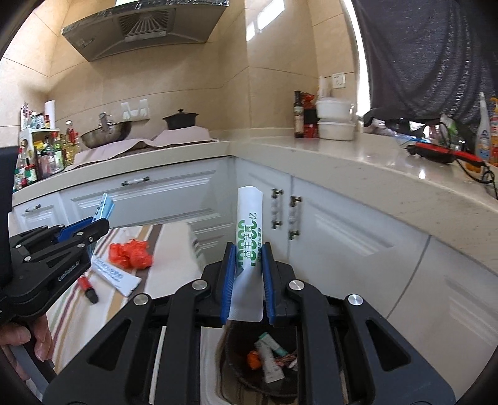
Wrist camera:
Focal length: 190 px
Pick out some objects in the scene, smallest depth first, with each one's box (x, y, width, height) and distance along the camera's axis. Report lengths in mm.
- red plastic bag: [109, 239, 44, 30]; 286 mm
- white plastic container: [316, 97, 36, 25]; 711 mm
- white plastic container: [318, 120, 37, 21]; 761 mm
- dark glass bottle: [294, 90, 10, 48]; 803 mm
- black cooking pot: [163, 109, 35, 21]; 879 mm

